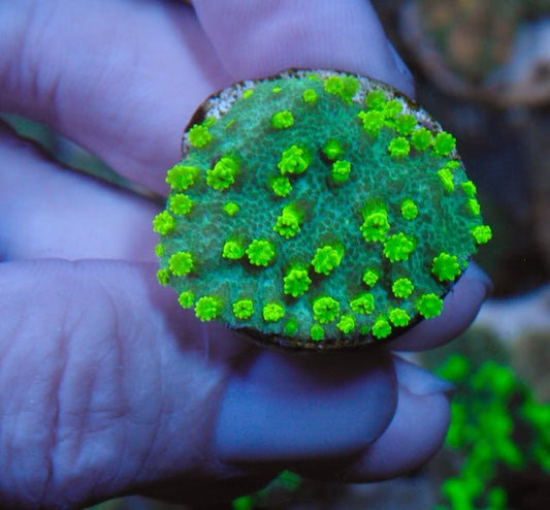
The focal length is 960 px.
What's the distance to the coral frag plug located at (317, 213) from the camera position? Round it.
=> 3 inches
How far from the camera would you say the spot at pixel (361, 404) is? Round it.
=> 4 inches
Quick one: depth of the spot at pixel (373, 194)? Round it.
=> 3 inches
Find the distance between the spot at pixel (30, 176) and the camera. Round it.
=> 5 inches
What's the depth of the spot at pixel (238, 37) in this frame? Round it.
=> 4 inches
